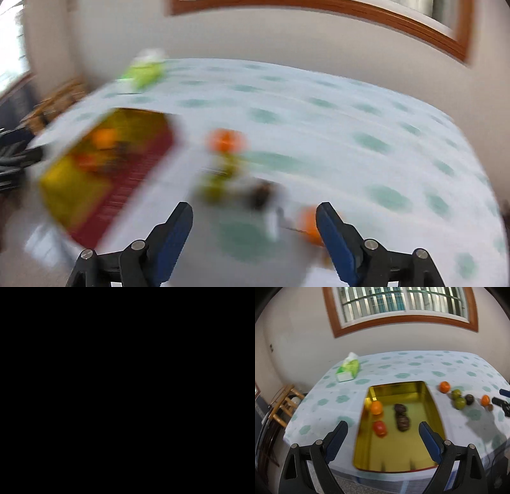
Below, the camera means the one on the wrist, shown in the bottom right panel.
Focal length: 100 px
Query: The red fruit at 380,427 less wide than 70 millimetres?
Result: Yep.
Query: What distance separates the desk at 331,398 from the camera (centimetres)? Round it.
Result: Depth: 37 centimetres.
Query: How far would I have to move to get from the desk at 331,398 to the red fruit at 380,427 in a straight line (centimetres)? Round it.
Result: 27 centimetres or so.
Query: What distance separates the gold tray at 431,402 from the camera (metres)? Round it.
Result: Approximately 0.23 metres.
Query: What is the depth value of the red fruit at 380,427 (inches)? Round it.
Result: Roughly 8 inches.
